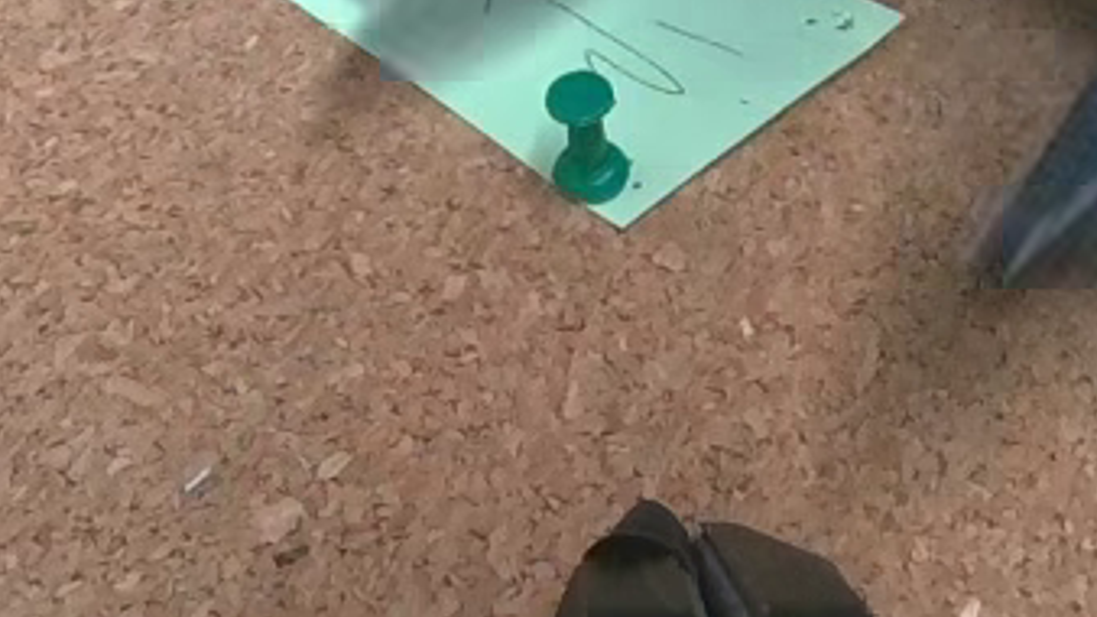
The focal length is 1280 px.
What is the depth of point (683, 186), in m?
0.136
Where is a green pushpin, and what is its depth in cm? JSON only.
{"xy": [592, 170], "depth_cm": 13.2}
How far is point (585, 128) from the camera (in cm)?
12.7
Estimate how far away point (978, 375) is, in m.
0.123
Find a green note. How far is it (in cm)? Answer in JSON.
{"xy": [712, 30], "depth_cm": 15.2}
